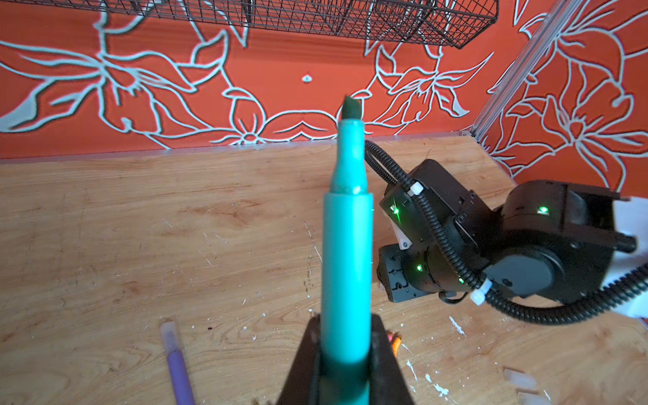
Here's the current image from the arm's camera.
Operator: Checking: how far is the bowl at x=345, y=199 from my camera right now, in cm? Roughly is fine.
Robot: not in frame
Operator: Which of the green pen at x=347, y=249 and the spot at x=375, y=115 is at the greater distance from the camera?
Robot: spot at x=375, y=115
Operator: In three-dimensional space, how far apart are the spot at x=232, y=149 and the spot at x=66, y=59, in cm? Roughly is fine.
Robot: 26
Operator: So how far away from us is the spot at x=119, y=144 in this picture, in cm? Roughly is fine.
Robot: 50
